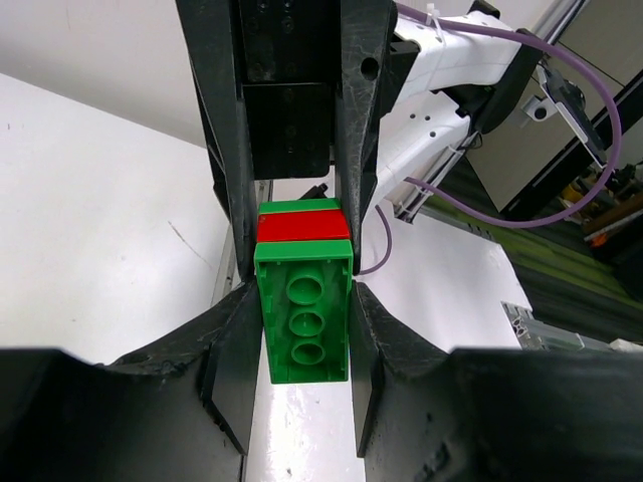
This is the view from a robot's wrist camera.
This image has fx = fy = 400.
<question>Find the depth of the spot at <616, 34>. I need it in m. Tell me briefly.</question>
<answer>Approximately 2.642m.</answer>
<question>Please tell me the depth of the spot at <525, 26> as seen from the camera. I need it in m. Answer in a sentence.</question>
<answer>The camera is 0.595m from the spot at <525, 26>.</answer>
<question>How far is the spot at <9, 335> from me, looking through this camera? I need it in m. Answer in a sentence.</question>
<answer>That's 0.378m.</answer>
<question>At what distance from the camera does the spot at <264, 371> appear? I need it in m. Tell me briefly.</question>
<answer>Roughly 0.469m.</answer>
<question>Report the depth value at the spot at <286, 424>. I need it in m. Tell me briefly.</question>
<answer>Approximately 0.436m.</answer>
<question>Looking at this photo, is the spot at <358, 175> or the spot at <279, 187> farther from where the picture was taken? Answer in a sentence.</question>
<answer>The spot at <279, 187> is deeper.</answer>
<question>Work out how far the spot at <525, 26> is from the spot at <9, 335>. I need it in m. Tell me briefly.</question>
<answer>Somewhere around 0.776m.</answer>
